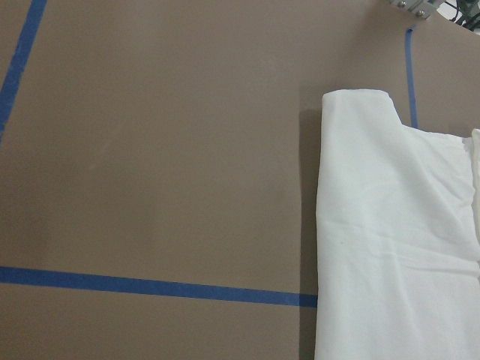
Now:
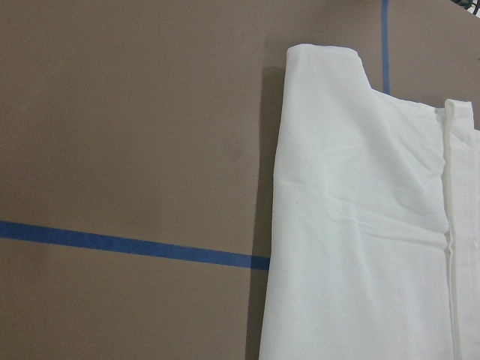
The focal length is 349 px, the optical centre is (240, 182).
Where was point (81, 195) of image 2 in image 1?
[146, 245]
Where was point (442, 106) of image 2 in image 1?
[469, 135]
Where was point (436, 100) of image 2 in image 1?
[463, 129]
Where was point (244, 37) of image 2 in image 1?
[282, 84]
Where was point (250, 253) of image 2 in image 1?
[297, 291]
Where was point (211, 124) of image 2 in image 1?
[257, 169]
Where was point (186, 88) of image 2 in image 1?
[232, 137]
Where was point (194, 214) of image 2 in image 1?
[246, 256]
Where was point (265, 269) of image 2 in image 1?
[312, 306]
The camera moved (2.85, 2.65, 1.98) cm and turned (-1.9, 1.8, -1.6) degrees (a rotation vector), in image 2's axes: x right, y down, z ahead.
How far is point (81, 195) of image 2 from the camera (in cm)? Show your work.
In image 1: (146, 245)
Lens distortion: small
With the camera's turn undone = (146, 245) rotated by (1.9, -1.8, 1.6) degrees = (133, 231)
Disparity in x = 133 − 81 = 52 px
Pixels from centre = 133 − 240 = -107 px
Depth = (focal length × move right − pixels from centre × move ahead) / disparity = (349 × 2.85 − (-107) × 1.98) / 52 = (994.65 − (-211.86)) / 52 = 1206.51 / 52 = 23.2 cm
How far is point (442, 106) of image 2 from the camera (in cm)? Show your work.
In image 1: (469, 135)
Lens distortion: small
With the camera's turn undone = (469, 135) rotated by (1.9, -1.8, 1.6) degrees = (456, 130)
Disparity in y = 130 − 106 = 24 px
Pixels from centre = 130 − 182 = -52 px
Depth = (focal length × move down − pixels from centre × move ahead) / disparity = (349 × 2.65 − (-52) × 1.98) / 24 = (924.85 − (-102.96)) / 24 = 1027.81 / 24 = 42.8 cm
